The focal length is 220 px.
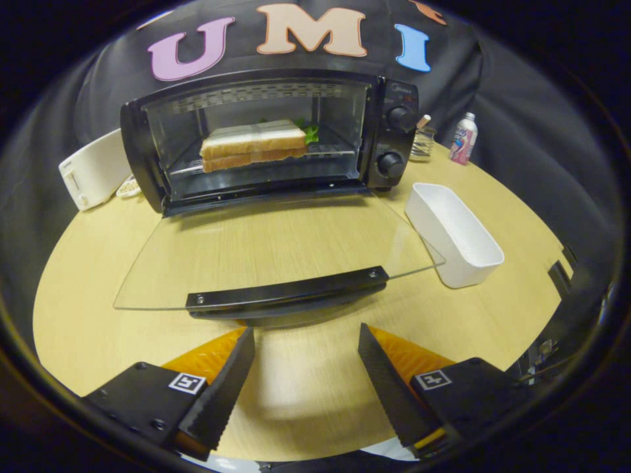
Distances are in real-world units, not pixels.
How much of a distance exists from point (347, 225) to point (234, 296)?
0.553 ft

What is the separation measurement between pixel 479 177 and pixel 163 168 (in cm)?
68.3

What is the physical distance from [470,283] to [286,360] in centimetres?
20.4

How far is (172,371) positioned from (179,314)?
0.401ft

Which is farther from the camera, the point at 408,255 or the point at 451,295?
the point at 408,255

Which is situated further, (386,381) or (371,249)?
(371,249)

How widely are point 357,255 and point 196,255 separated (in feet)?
0.581

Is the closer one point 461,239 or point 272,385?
point 272,385

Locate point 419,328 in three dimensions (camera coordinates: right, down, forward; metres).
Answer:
(0.094, 0.093, 0.162)

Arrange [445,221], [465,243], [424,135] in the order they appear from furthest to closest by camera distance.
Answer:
[424,135] > [445,221] > [465,243]

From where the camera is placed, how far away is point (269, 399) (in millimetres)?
114

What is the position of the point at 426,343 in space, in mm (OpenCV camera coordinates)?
(100, 107, 151)

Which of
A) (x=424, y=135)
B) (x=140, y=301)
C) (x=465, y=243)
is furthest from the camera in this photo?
(x=424, y=135)

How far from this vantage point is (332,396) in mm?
118

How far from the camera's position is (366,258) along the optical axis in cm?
22.0

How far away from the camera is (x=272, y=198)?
0.259 meters

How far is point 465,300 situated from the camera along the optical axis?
0.591 feet

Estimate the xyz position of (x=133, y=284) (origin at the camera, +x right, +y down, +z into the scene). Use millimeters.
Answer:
(-213, 61, 178)

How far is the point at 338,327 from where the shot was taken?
164 millimetres

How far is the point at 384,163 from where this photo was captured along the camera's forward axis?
0.257 m

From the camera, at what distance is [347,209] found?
0.913ft

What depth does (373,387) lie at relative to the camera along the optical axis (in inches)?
4.83

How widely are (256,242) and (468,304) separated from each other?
247mm
